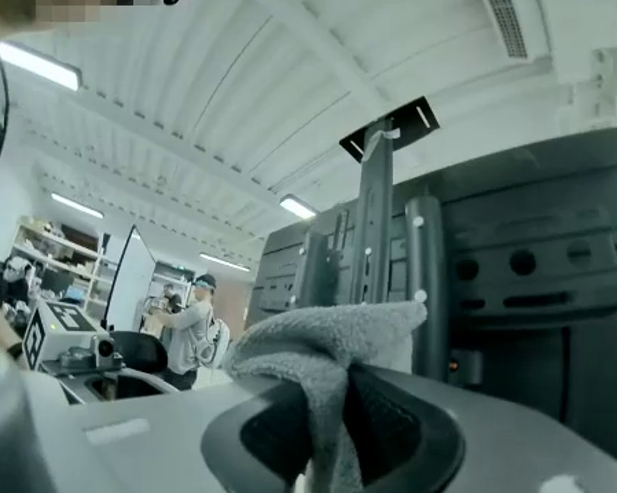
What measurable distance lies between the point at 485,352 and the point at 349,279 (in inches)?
9.28

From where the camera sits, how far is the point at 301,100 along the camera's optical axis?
1.482 meters

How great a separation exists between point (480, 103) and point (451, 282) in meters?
1.761

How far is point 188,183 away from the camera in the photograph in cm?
274.7

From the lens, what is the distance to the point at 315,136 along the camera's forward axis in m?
1.788

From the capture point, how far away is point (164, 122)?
5.911ft

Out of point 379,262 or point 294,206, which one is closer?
point 379,262

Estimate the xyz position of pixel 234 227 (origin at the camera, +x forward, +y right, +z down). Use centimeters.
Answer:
(387.1, -139.6, -36.5)

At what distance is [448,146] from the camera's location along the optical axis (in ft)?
4.865

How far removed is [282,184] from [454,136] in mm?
1910

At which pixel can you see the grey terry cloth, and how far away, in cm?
(324,354), 9.2 cm

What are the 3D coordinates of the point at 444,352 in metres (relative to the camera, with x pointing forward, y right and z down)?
(0.166, 0.134, 0.107)

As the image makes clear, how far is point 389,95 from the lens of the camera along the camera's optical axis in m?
1.261

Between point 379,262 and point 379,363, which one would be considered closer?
point 379,363

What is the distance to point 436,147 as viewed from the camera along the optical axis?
1536 millimetres

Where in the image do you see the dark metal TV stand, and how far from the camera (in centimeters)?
(373,224), 34.7 centimeters

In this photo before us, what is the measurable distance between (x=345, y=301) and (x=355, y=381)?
0.250 m

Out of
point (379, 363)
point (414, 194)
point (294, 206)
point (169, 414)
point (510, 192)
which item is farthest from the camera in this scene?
point (294, 206)

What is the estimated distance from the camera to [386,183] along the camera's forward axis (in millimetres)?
358
